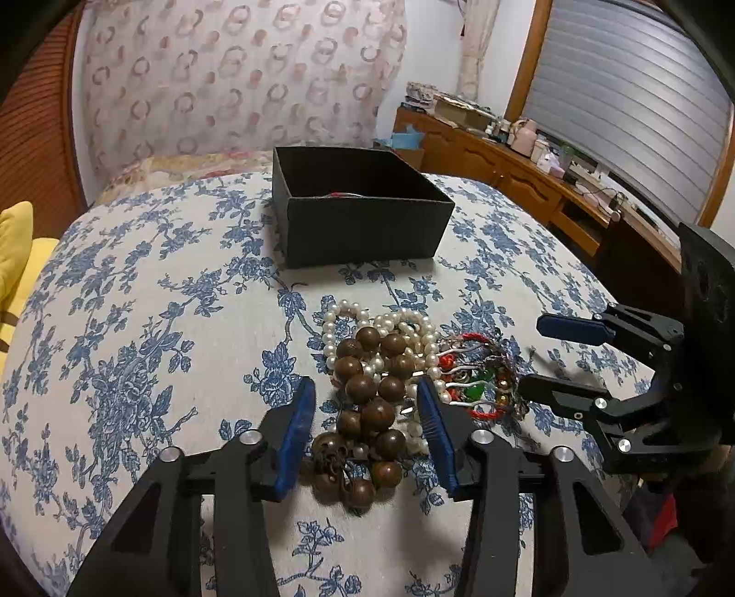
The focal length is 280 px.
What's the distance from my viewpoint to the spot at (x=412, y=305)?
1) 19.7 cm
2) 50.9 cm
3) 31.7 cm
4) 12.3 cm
1) 19.7 cm
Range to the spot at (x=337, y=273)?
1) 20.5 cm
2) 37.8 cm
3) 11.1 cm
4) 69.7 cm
1) 20.5 cm
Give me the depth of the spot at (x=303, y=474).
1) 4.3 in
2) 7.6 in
1) 4.3 in
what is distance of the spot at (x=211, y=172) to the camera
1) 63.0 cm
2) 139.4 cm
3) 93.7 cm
3) 93.7 cm
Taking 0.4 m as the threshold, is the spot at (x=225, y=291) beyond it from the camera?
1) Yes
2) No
2) No
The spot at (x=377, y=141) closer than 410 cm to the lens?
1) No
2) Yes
2) Yes
